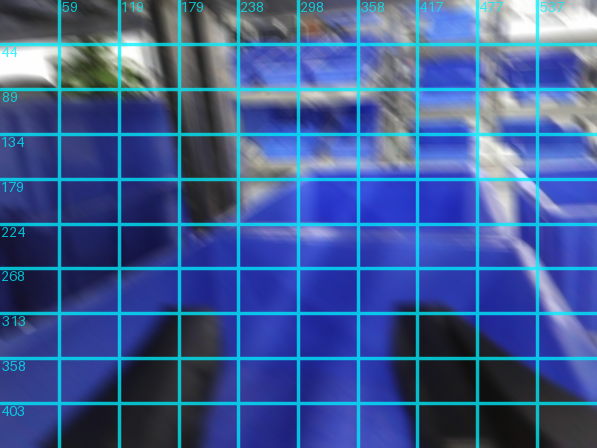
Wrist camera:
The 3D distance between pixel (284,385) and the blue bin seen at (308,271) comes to one hundred twenty-six millimetres.
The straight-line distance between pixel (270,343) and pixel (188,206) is three hundred sixty-four millimetres.
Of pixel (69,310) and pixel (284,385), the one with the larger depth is pixel (284,385).
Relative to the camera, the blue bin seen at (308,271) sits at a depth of five hundred six millimetres.
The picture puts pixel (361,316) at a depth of four hundred ninety-eight millimetres.
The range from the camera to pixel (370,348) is five hundred millimetres.
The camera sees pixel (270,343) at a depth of five hundred thirty-three millimetres.
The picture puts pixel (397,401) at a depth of five hundred one millimetres.
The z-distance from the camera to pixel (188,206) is eight hundred eighteen millimetres.
